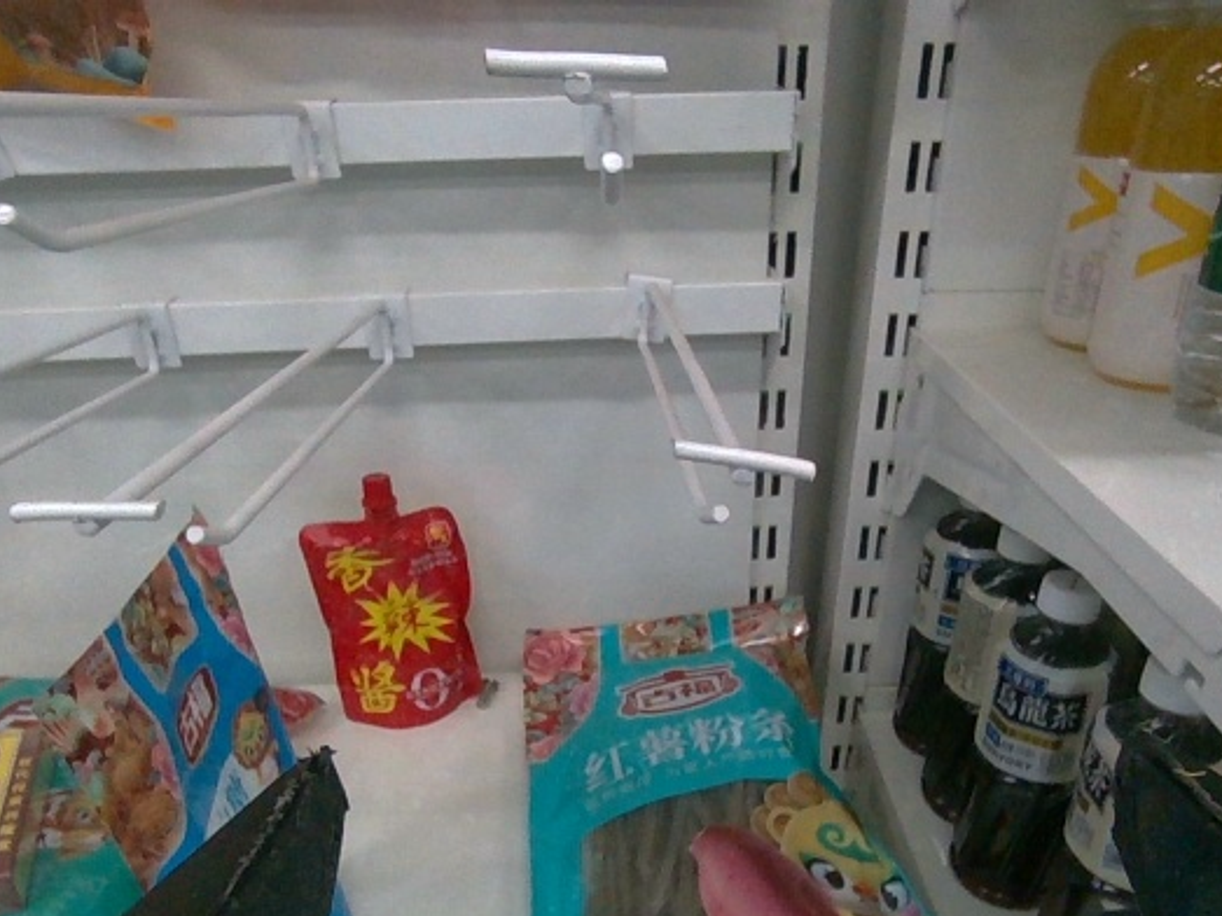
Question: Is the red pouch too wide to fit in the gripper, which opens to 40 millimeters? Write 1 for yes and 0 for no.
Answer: 1

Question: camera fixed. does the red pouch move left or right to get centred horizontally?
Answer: right

